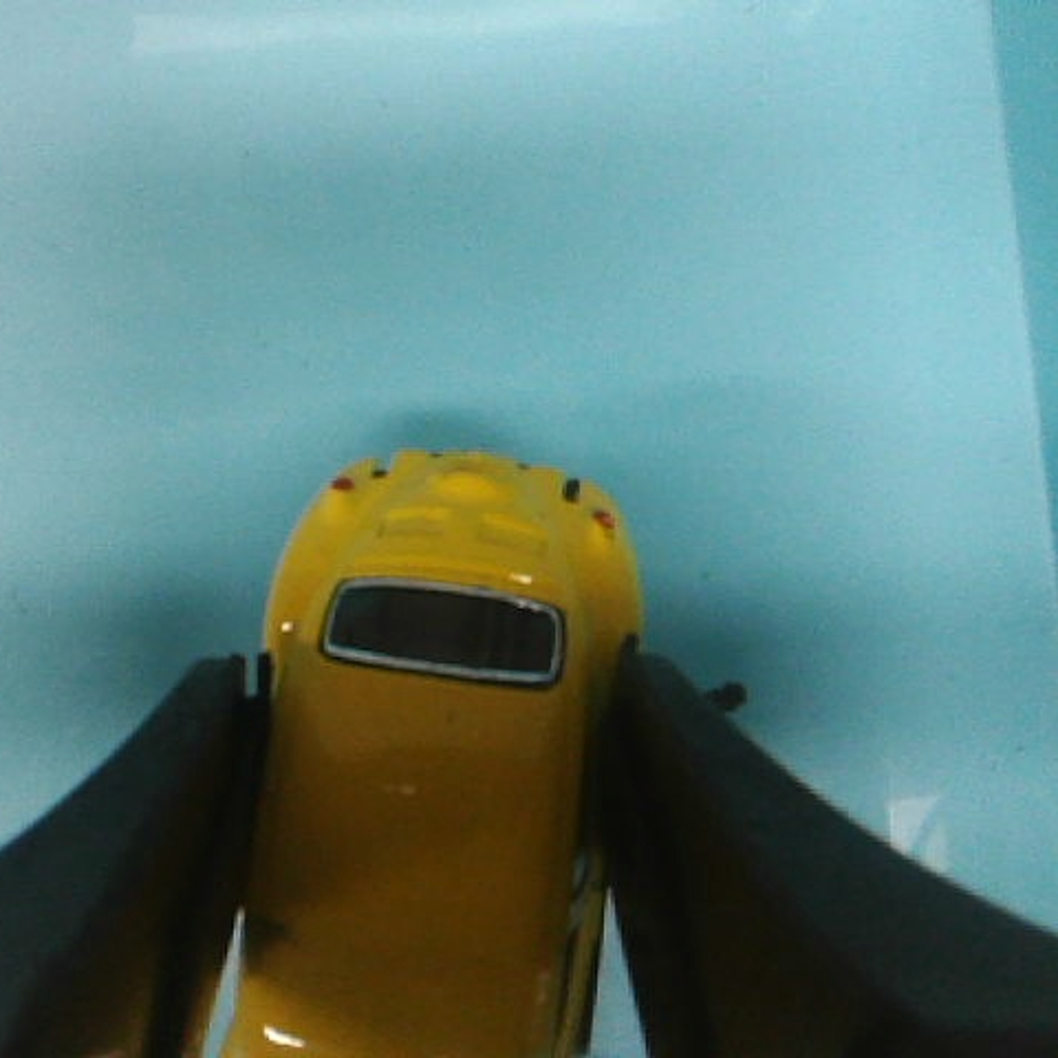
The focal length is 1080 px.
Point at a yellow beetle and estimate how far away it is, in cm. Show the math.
Pixel: (457, 596)
Edge pixels: (269, 746), (590, 777)
Apparent span = √((590 - 269)² + (777 - 746)²) = 322 px
Real span ≈ 3.3 cm
Distance from the camera = focal length · real span / apparent span = 1080 · 3.3 / 322 = 11.1 cm
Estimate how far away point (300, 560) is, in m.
0.123
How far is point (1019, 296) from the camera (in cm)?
18.9
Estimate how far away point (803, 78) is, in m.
0.193
